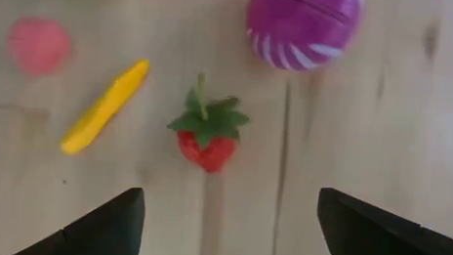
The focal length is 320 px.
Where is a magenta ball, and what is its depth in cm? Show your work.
Pixel: (306, 5)
Edges: (247, 21), (358, 21)
Span in the image = 358 - 247 = 111 px
Real span ≈ 4.9 cm
Depth = focal length * real span / span in the image = 320 * 4.9 / 111 = 14.1 cm
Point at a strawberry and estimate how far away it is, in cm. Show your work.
Pixel: (206, 125)
Edges: (186, 110), (236, 144)
Span in the image = sqrt((236 - 186)^2 + (144 - 110)^2) = 60 px
Real span ≈ 3.2 cm
Depth = focal length * real span / span in the image = 320 * 3.2 / 60 = 17.1 cm
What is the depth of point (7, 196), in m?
0.179
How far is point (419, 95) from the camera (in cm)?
18.9
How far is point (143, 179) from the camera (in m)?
0.183
